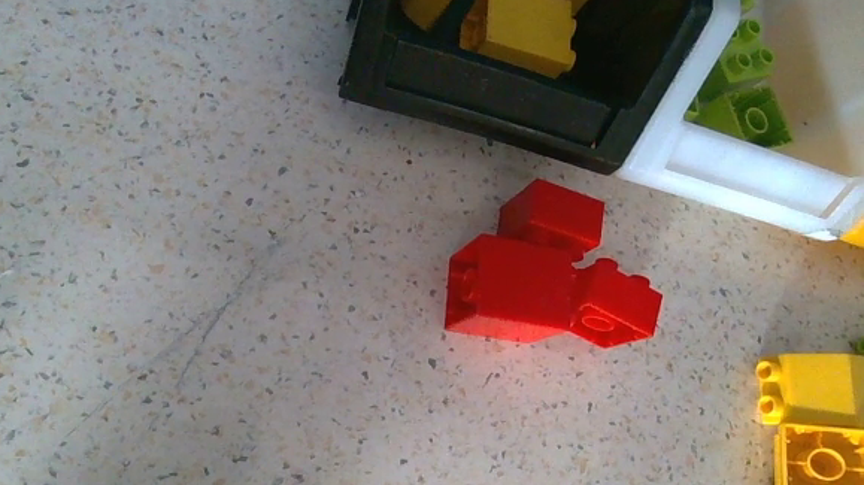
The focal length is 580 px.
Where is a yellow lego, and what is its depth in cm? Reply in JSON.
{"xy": [806, 387], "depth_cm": 25.7}
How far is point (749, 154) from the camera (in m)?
0.243
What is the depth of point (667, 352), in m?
0.264
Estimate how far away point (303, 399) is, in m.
0.215
